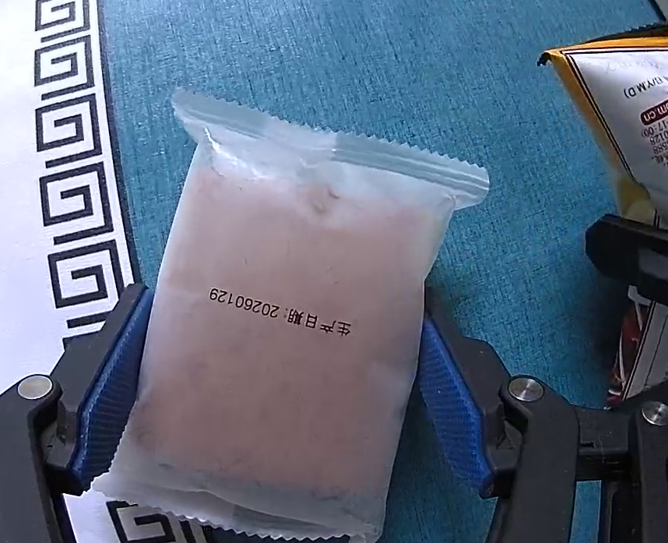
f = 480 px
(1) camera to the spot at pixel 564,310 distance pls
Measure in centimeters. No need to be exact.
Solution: 16
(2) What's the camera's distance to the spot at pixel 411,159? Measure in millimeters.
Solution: 123
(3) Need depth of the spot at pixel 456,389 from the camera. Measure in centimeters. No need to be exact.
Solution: 9
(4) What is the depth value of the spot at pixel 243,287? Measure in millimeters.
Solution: 108
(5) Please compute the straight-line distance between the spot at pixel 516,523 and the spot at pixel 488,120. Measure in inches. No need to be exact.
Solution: 6
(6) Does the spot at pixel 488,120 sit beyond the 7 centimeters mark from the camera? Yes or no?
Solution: yes
